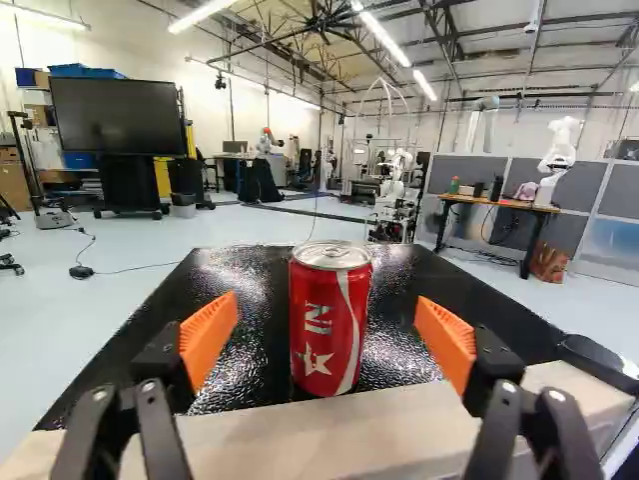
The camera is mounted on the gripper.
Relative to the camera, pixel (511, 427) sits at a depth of 0.3 feet.
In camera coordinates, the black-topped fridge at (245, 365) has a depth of 0.8 feet.
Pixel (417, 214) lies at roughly 10.4 feet from the camera.
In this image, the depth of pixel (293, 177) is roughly 26.9 feet.
